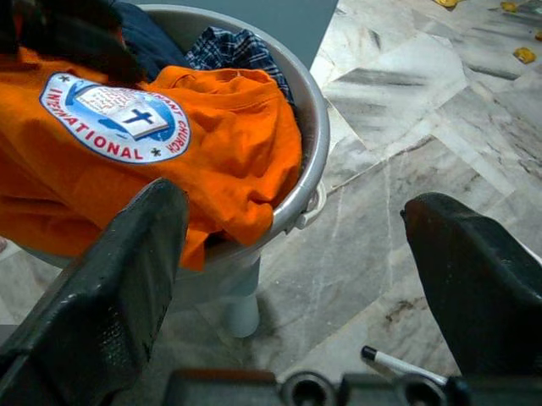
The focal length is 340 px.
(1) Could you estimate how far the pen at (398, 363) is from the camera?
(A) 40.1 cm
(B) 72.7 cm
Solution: (B)
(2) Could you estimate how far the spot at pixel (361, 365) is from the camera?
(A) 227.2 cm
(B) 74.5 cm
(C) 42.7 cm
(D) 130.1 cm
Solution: (B)
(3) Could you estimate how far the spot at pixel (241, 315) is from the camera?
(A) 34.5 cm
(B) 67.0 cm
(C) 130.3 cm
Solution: (B)
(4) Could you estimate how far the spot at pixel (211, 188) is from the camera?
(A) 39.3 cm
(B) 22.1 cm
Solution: (B)
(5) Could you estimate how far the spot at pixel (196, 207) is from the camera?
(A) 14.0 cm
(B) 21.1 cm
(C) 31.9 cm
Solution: (B)
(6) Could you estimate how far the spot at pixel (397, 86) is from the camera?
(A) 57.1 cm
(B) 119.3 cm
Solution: (B)
